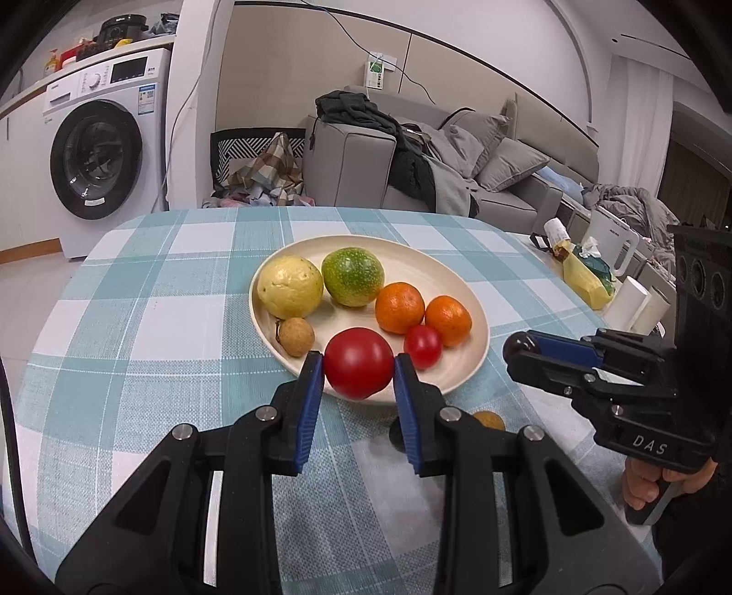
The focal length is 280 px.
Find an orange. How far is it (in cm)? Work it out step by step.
Location: (400, 304)
Endpoints: (399, 282), (399, 334)
Span in the image = 334 − 282 = 52 px
Real span ≈ 4.9 cm
Depth = focal length × real span / span in the image = 280 × 4.9 / 52 = 26.4 cm
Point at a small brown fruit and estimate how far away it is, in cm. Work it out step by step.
Location: (296, 335)
Endpoints: (283, 347), (308, 323)
Span in the image = √((308 − 283)² + (347 − 323)²) = 35 px
Real span ≈ 2.9 cm
Depth = focal length × real span / span in the image = 280 × 2.9 / 35 = 23.2 cm
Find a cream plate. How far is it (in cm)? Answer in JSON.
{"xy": [402, 263], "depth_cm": 37.0}
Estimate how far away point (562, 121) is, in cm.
213.9
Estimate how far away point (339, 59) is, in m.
1.44
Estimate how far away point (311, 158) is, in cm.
153.6
